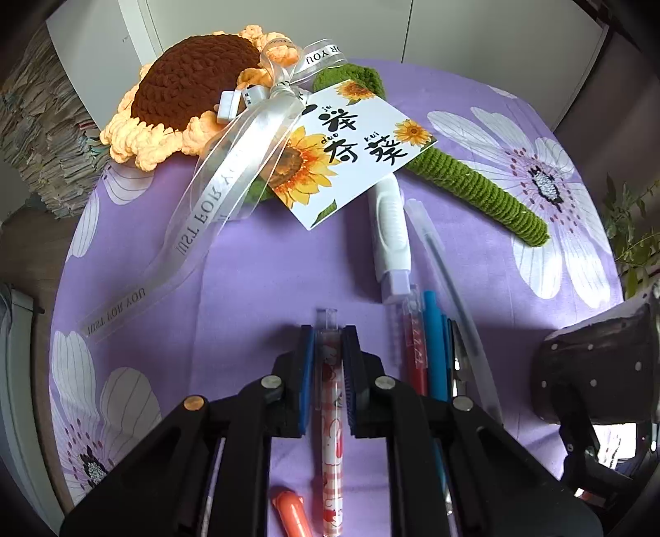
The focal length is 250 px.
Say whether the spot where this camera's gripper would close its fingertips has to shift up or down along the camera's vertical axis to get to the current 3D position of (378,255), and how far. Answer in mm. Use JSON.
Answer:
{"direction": "up", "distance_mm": 42}

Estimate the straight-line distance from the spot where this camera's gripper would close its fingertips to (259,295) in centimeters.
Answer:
4.5

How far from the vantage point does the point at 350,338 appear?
0.342ft

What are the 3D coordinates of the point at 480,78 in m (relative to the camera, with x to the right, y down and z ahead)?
(0.357, -0.457, 0.392)

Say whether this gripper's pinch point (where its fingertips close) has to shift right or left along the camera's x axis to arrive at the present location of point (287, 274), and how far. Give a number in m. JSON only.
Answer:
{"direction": "left", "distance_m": 0.024}

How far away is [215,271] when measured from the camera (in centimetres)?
14.0

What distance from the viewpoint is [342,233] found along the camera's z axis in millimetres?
150

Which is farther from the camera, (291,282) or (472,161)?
(472,161)

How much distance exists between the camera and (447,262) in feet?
0.466

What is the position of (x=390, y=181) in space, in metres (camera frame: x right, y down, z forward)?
(0.034, -0.051, 0.137)

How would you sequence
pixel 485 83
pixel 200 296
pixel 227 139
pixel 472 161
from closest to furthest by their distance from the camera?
pixel 227 139
pixel 200 296
pixel 472 161
pixel 485 83

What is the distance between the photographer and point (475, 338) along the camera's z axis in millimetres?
115

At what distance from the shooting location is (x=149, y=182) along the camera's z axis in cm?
17.0

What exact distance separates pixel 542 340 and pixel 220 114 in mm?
268

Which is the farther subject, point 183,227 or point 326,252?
point 326,252

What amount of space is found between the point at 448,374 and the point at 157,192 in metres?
0.241

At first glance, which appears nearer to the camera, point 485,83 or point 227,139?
point 227,139

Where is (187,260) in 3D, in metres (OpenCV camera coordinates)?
(-0.083, -0.006, 0.130)

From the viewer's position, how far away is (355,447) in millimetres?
106

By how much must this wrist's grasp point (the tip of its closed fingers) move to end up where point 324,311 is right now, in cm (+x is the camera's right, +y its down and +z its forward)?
(-0.4, -1.3, 0.3)

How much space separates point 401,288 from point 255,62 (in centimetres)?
21.7

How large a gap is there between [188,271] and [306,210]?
0.267 feet

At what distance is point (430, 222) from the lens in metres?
0.147

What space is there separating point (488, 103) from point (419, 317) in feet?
1.006

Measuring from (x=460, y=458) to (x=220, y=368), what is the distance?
120 mm

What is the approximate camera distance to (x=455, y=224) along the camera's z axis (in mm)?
155

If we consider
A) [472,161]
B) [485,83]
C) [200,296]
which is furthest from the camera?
[485,83]
